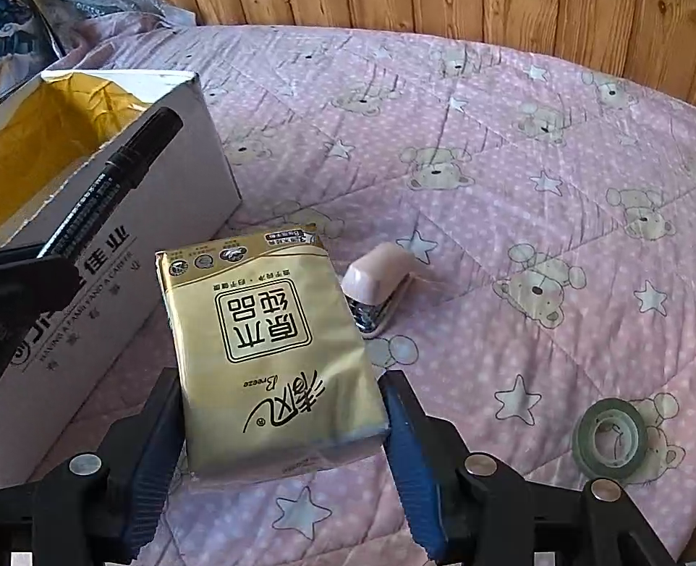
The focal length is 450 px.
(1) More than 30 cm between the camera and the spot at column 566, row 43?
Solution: yes
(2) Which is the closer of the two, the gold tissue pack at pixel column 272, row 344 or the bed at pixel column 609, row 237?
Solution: the gold tissue pack
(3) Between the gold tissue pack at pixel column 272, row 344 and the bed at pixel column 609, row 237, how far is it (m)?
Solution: roughly 0.287 m
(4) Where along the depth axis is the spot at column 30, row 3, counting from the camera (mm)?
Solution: roughly 520 mm
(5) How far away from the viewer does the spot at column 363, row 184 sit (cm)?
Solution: roughly 34.8 cm
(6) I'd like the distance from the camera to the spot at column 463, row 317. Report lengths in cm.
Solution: roughly 27.0 cm
